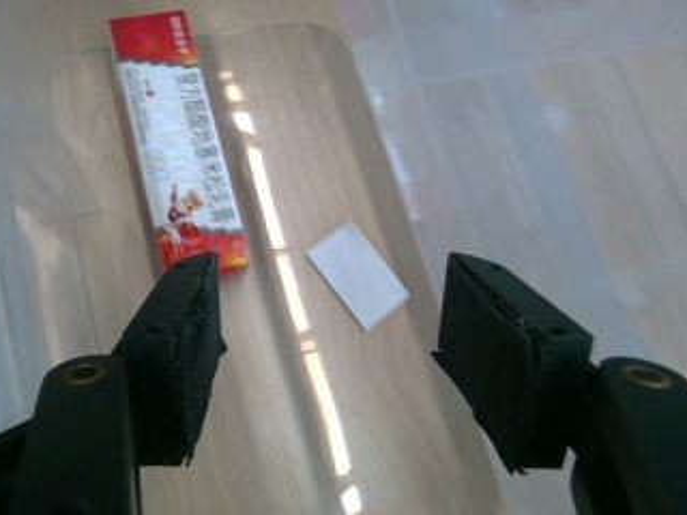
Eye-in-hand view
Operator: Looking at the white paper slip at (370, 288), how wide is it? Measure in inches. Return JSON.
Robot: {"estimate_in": 1.2}
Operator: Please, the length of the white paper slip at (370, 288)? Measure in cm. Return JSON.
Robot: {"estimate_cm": 5.0}
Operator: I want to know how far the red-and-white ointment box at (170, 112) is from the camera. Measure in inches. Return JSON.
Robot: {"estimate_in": 8.8}
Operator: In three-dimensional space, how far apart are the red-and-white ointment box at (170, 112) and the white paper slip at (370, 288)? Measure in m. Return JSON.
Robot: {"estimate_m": 0.135}
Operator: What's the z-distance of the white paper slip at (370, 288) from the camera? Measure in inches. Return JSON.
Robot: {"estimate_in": 9.8}
